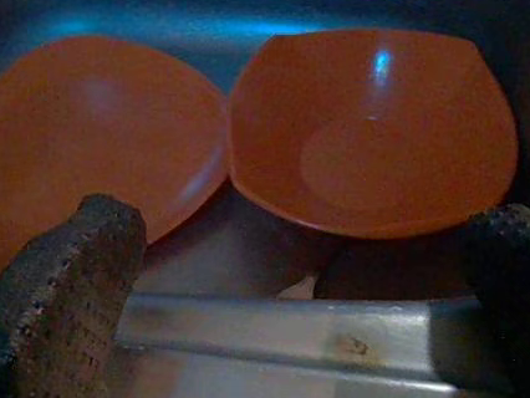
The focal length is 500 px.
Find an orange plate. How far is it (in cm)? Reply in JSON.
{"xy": [370, 133], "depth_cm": 36.2}
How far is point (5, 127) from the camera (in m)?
0.38
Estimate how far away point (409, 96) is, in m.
0.35
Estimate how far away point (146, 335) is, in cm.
9.9
